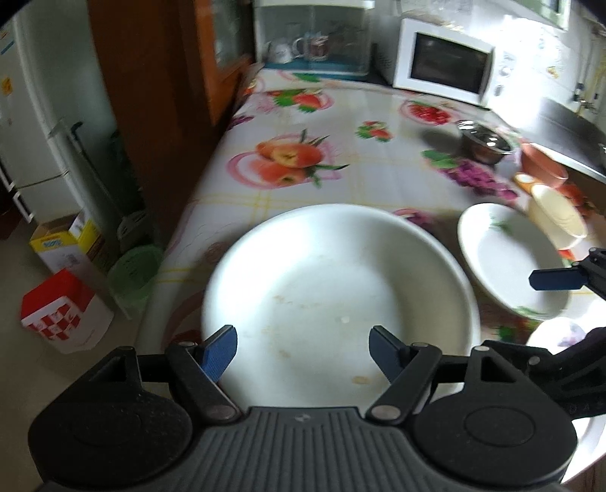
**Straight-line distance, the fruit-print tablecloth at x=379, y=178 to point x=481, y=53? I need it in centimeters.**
Around 70.8 cm.

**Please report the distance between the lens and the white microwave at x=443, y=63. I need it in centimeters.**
Close to 61.5 cm.

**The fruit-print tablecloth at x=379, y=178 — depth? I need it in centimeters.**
38.3 cm from the camera.

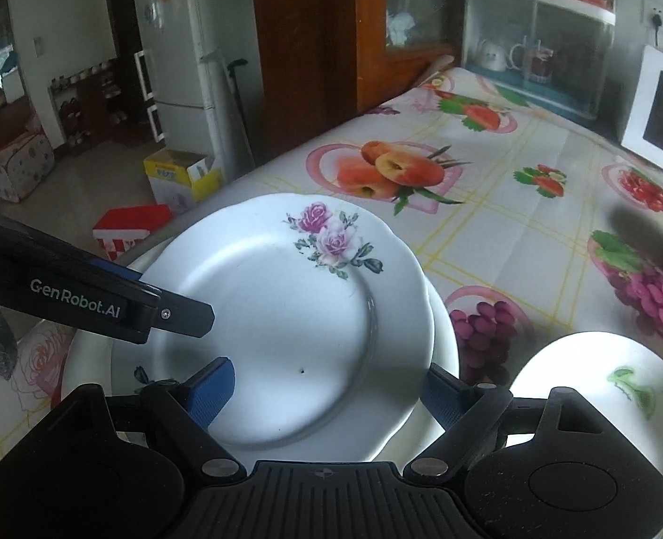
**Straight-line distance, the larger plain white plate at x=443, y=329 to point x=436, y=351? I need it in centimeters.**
Around 1.4 cm.

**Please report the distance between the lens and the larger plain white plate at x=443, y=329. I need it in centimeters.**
Close to 17.7 cm.

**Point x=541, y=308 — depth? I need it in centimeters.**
23.0 cm from the camera.

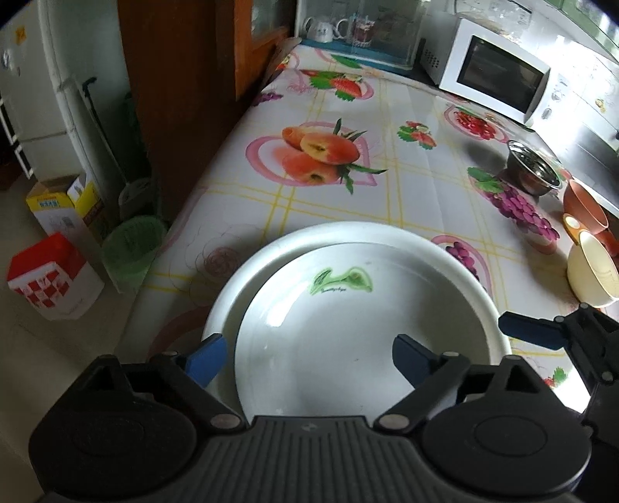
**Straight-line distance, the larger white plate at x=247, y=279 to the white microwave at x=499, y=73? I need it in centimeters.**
Around 86.3 cm.

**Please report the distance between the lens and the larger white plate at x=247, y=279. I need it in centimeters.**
Close to 19.8 cm.

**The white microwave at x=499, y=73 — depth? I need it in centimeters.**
53.1 cm from the camera.

